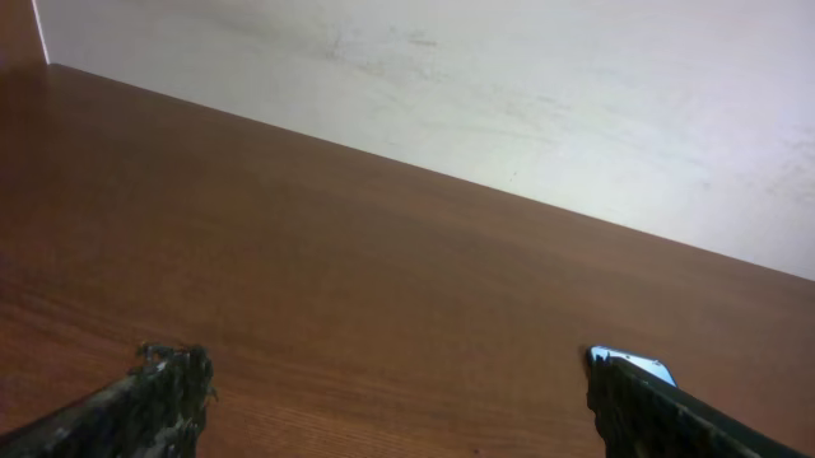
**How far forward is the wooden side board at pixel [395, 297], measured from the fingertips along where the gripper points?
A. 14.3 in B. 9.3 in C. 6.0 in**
B.

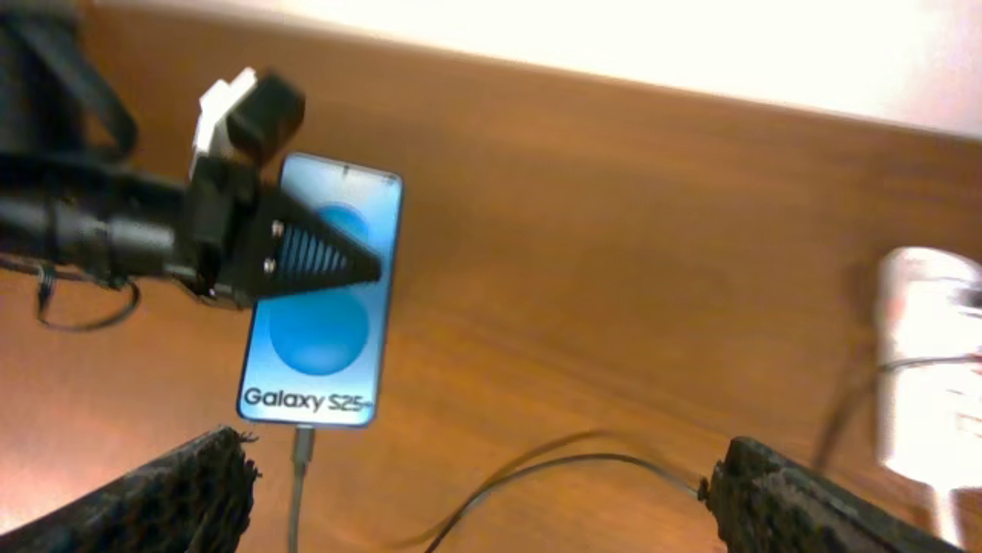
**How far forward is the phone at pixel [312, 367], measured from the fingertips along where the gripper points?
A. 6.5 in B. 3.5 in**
A.

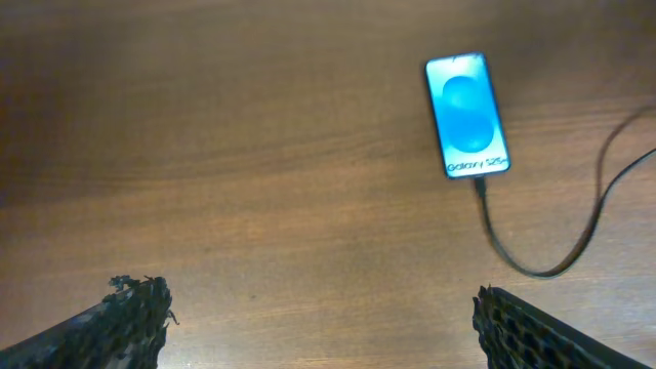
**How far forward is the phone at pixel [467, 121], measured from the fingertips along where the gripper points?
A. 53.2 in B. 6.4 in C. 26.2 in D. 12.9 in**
D.

